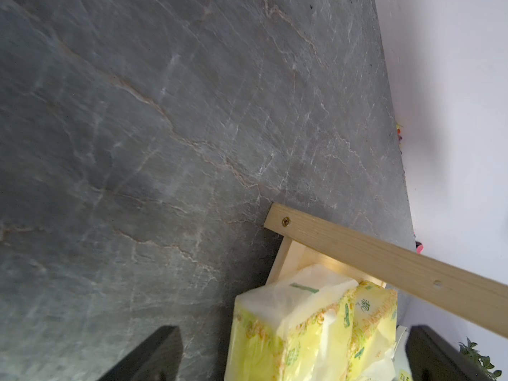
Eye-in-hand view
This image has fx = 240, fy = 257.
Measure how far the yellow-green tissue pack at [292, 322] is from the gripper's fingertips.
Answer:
Something like 3.7 cm.
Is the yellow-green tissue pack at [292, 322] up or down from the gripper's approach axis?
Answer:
You'd move down.
